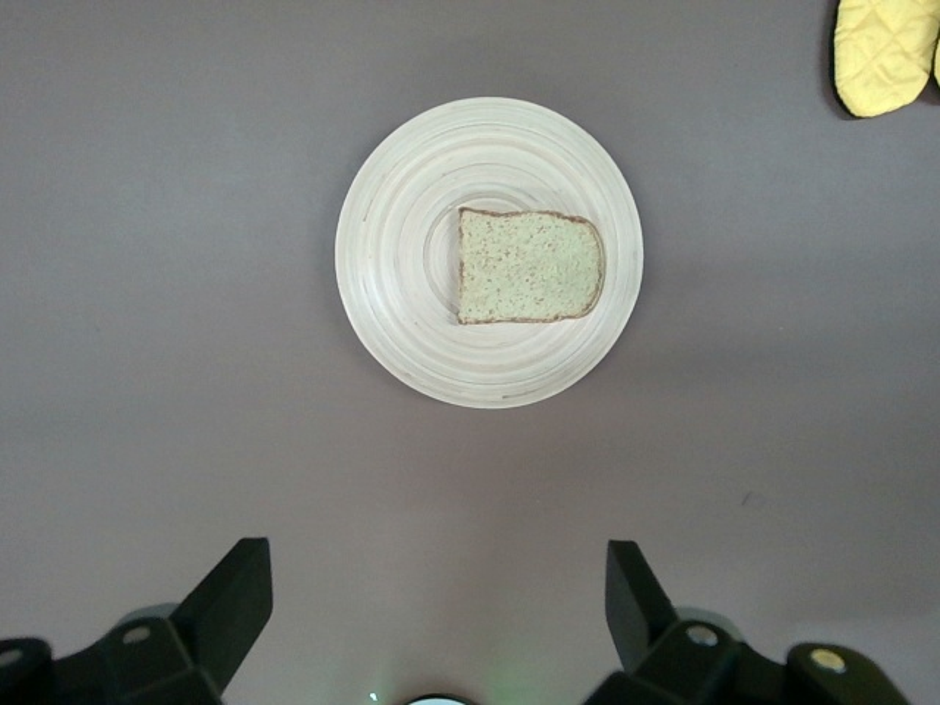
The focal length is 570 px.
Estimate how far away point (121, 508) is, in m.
0.65
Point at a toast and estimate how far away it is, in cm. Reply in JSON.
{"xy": [529, 265], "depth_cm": 57.3}
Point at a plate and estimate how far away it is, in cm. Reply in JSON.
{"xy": [398, 294], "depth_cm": 59.1}
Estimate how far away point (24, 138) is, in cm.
56.0
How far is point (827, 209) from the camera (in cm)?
59.4
